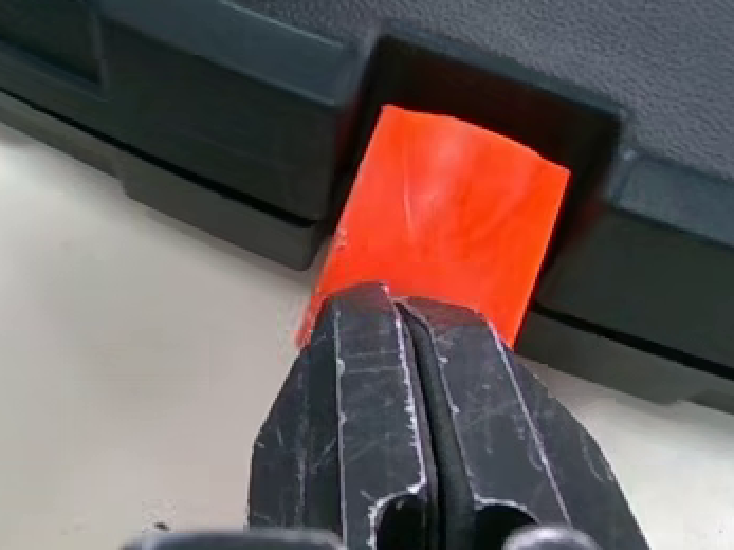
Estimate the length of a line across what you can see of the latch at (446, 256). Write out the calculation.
Actual size ≈ 2.6 cm
Opposite edges: (340, 217), (532, 289)
Size in the image = sqrt((532 - 340)^2 + (289 - 217)^2) = 205 px
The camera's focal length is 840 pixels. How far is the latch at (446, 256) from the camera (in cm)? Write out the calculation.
Distance from the camera = focal length * actual size / size in the image = 840 * 2.6 / 205 = 10.7 cm
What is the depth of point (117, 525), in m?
0.134
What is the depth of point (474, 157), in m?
0.107
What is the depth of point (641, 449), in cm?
14.7
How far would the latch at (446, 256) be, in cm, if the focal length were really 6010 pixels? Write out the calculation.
Distance from the camera = focal length * actual size / size in the image = 6010 * 2.6 / 205 = 76.2 cm
